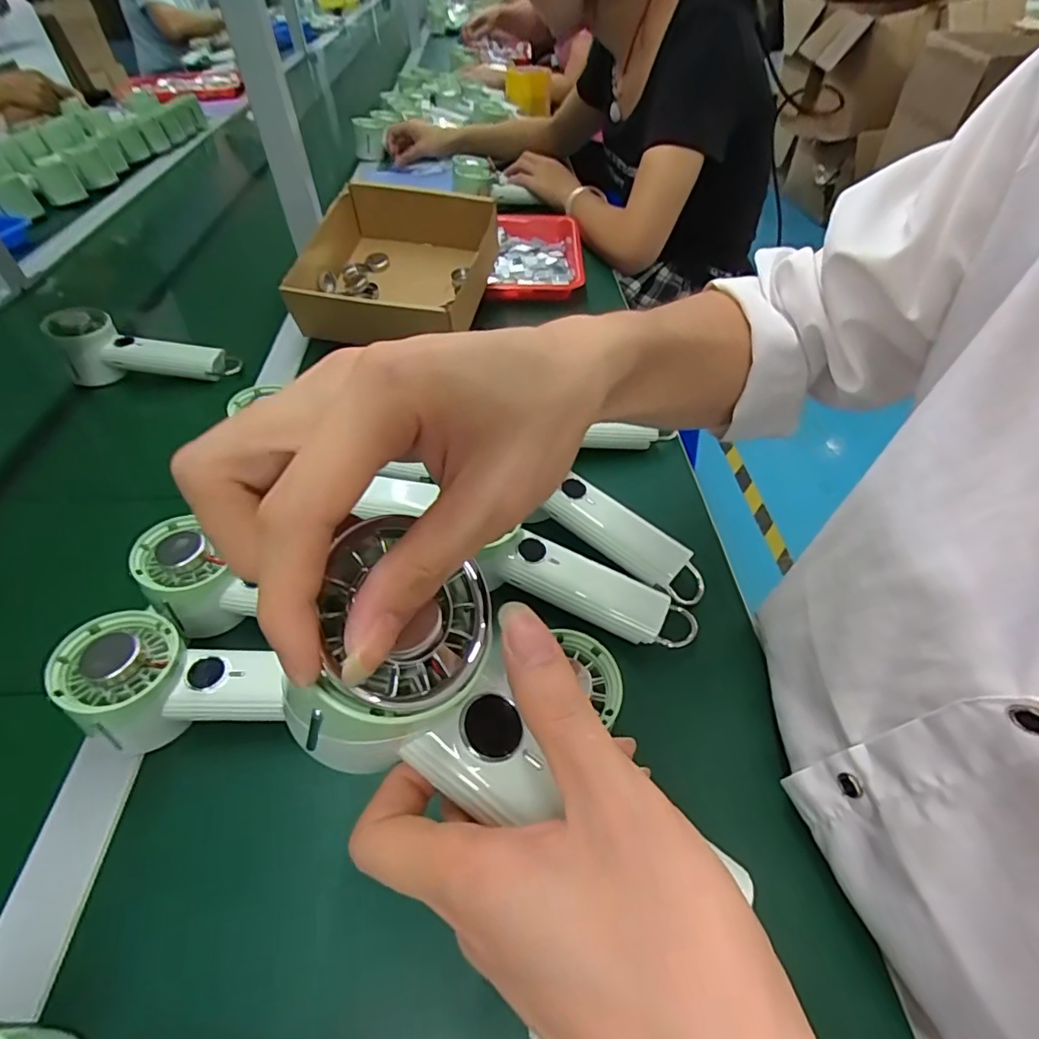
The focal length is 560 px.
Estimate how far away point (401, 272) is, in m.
0.628
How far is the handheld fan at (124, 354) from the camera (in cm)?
62.3
